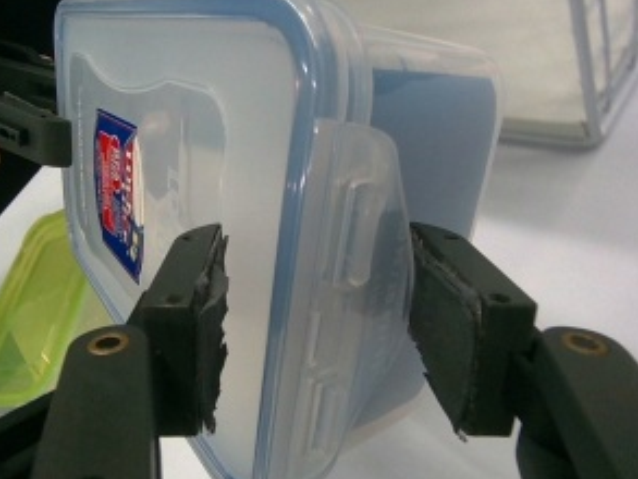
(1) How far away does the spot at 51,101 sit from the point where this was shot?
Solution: 0.253 m or so.
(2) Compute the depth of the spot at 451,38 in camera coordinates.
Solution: About 0.285 m.
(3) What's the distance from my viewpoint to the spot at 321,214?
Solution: 0.084 m, roughly.
